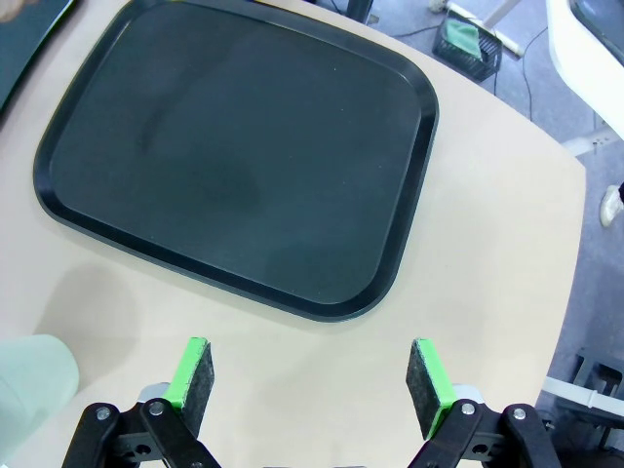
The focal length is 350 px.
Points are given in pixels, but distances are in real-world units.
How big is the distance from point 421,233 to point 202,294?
0.660ft

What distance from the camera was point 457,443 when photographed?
0.240ft

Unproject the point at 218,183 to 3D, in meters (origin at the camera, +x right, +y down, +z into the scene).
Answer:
(-0.079, -0.050, 0.285)

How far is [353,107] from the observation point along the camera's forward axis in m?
0.310

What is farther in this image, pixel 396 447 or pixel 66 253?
pixel 396 447

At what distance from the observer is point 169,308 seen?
0.272 metres

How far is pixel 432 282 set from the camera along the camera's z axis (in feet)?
1.022

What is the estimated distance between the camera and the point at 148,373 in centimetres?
26.5

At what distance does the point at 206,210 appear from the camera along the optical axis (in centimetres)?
28.2

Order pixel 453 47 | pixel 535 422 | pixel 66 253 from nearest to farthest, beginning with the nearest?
pixel 535 422 → pixel 66 253 → pixel 453 47

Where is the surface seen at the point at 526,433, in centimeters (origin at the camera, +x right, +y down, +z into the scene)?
(5.7, 5.1, 7.2)

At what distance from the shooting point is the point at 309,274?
0.292 m

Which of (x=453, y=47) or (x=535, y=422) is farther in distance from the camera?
(x=453, y=47)

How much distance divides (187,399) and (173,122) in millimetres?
257

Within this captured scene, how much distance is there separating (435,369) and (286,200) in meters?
0.212

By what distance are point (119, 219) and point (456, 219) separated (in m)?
0.308

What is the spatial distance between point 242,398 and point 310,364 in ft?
0.217

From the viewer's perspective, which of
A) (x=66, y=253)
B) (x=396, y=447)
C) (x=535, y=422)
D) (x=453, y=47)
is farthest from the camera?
(x=453, y=47)

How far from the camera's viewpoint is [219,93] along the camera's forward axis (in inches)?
11.43

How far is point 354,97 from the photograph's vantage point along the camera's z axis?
0.311 m

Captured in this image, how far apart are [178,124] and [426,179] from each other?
0.764 ft

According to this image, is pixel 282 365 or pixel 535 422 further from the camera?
pixel 282 365

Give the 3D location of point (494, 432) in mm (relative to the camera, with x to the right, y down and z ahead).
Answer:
(52, 54, 81)
